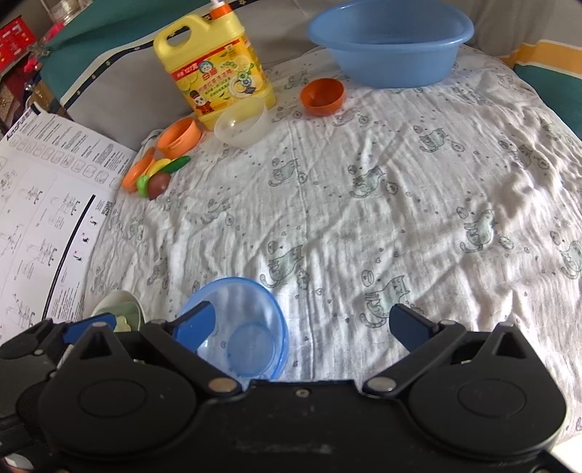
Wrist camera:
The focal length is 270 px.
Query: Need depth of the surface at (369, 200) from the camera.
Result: The camera is 26.7 centimetres from the surface at (369, 200).
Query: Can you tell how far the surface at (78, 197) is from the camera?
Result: 48.8 centimetres from the camera.
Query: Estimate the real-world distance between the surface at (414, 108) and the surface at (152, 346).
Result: Around 38.4 centimetres, point to point.
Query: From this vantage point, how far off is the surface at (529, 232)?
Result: Roughly 18.1 centimetres from the viewpoint.
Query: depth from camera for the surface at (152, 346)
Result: Approximately 7.0 centimetres.
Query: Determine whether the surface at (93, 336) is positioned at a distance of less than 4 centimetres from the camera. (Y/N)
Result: N
